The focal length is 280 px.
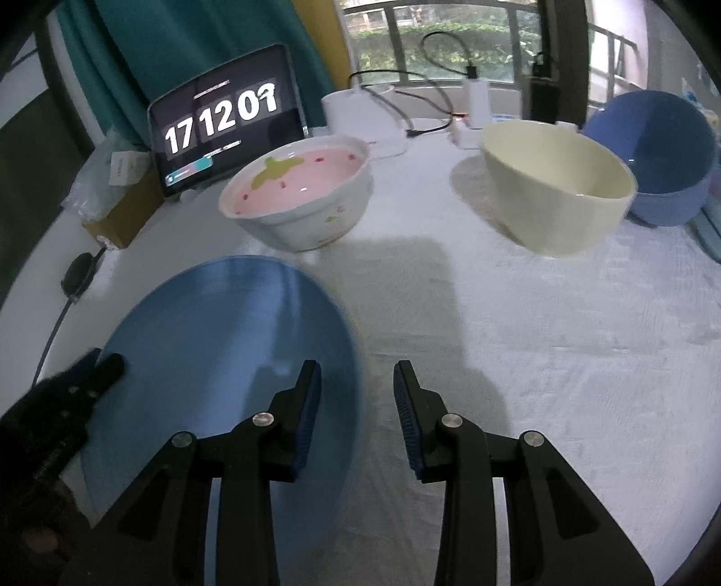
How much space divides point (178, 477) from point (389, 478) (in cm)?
9.4

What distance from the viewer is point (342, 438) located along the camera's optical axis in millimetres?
108

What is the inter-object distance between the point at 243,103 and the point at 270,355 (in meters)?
0.34

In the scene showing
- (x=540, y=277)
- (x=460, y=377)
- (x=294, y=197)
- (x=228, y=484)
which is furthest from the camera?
(x=294, y=197)

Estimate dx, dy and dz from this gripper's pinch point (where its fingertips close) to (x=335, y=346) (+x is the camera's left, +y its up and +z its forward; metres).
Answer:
(0.011, 0.011, 0.001)

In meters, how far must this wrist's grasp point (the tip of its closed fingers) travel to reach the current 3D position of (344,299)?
0.06

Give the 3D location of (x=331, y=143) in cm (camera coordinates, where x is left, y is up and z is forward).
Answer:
(2.2, 13.4, 22.0)

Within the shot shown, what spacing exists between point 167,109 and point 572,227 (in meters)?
0.51

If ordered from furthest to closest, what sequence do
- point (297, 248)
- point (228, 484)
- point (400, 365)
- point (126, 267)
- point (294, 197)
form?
point (126, 267) > point (294, 197) > point (297, 248) > point (400, 365) > point (228, 484)

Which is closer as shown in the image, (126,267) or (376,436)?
(376,436)

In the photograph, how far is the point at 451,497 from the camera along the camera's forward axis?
5.0 centimetres

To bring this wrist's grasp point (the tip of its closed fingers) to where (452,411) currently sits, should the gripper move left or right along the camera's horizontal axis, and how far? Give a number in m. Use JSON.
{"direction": "right", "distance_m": 0.046}

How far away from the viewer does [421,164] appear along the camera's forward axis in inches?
10.29

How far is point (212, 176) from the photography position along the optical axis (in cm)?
33.2

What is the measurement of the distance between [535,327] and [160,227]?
43.6cm

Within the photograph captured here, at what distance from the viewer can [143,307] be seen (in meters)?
0.16

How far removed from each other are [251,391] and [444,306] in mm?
122

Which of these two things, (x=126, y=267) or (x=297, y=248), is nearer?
(x=297, y=248)

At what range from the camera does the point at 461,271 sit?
0.17 meters

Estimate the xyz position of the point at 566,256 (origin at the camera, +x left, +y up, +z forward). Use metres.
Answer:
(-0.149, 0.027, 0.154)

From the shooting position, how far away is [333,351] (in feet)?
0.43

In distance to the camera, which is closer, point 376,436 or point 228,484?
point 228,484

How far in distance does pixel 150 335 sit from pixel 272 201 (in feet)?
0.51

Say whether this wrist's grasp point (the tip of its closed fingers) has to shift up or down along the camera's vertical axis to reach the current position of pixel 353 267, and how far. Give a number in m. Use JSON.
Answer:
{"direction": "up", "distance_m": 0.055}

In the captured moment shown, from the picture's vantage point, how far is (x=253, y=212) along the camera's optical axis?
21.5cm

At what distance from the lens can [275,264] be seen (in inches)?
6.24

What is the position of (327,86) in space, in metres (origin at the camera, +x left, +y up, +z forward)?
(0.040, 0.293, 0.309)
